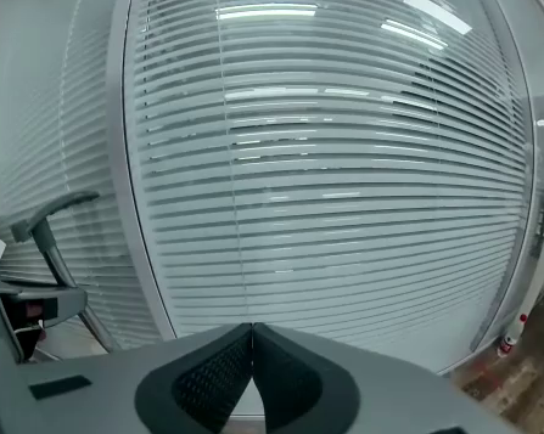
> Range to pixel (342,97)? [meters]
0.248
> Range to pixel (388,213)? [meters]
0.298
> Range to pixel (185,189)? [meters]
0.263
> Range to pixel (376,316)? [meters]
0.354
